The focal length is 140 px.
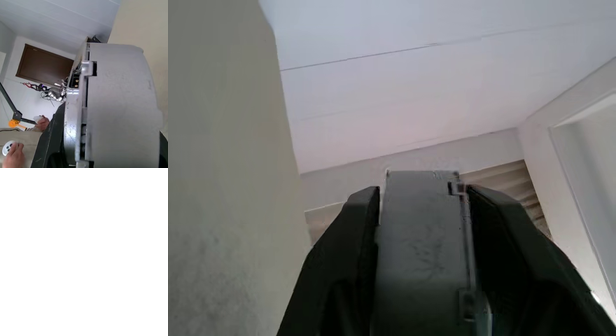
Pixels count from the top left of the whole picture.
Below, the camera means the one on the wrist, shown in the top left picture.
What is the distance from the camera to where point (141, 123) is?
0.184ft

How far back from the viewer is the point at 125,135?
0.06 metres

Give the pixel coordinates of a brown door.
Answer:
(45, 70)

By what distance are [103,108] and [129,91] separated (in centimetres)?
1.3

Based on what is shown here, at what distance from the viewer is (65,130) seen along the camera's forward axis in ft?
0.20

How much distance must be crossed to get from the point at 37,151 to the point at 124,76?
0.05 metres

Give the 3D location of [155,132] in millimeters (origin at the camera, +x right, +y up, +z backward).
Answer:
(29, -19, -55)

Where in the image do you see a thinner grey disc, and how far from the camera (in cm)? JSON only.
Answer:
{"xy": [75, 115], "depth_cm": 6.1}

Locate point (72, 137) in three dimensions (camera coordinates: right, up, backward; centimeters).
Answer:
(-0.5, -2.3, -6.1)

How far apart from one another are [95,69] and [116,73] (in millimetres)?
10

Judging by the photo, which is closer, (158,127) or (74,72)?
(158,127)

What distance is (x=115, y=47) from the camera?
7.6cm

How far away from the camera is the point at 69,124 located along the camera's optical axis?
61mm

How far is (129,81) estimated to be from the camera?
0.06 meters

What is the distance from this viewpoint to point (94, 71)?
0.216 ft

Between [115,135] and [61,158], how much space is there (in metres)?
0.03

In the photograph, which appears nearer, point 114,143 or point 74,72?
point 114,143

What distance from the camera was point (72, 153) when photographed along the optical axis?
0.06 meters
